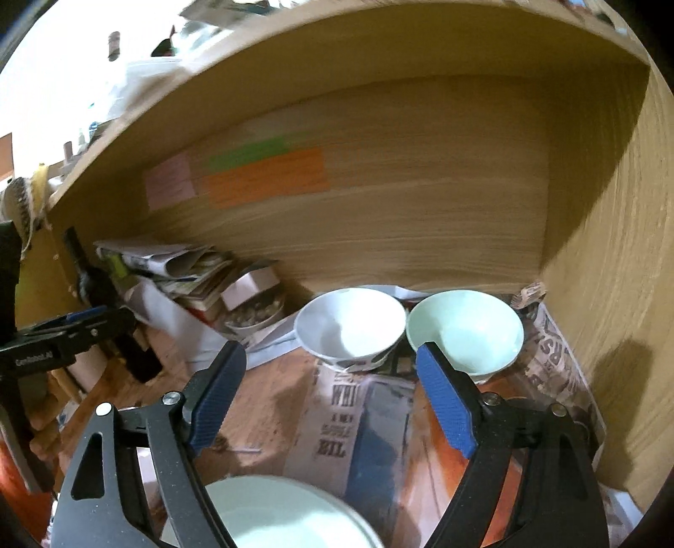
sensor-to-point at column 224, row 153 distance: 0.35 metres.
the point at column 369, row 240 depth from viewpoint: 0.37 metres.
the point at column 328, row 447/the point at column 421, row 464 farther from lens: The point at column 328, row 447.
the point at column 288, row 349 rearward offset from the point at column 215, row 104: 0.17 metres.
